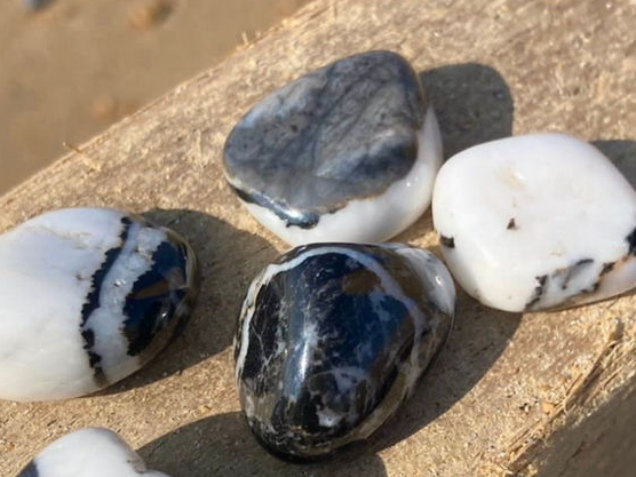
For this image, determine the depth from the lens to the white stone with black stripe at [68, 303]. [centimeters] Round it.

15 cm

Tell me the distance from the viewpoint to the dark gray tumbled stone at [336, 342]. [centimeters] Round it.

14 cm

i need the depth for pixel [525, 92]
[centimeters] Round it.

16 cm

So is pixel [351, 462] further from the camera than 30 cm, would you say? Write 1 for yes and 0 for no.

0

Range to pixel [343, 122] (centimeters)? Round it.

15 cm

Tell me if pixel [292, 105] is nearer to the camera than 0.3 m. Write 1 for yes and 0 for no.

1

